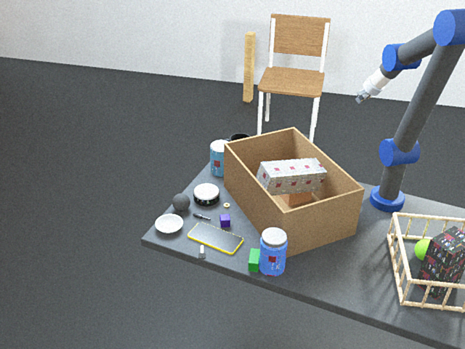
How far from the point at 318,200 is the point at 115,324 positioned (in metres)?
1.216

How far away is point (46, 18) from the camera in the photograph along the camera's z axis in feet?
14.725

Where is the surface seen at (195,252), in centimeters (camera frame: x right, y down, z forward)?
(-10.6, 22.1, 133.6)

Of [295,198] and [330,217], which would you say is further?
[295,198]

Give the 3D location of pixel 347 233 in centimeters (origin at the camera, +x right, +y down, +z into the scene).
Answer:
(34.0, 17.5, 139.0)

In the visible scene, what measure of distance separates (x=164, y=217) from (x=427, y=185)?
2259 millimetres

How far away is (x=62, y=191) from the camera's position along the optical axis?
3007 mm

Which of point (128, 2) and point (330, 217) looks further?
point (128, 2)

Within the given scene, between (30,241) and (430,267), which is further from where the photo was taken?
(30,241)

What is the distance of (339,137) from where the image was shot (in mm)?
3608

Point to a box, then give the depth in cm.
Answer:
[291, 176], 137.3 cm

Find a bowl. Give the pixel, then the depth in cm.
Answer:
(168, 223), 143.0 cm

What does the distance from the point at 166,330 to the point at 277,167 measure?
1.158 metres

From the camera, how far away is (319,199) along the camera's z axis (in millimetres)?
1539

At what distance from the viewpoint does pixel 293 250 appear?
1.320 m

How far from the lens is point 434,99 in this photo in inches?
48.41

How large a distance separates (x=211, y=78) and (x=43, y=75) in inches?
62.99

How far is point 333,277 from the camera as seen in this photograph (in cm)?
126.7

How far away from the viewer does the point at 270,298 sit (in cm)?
232.5
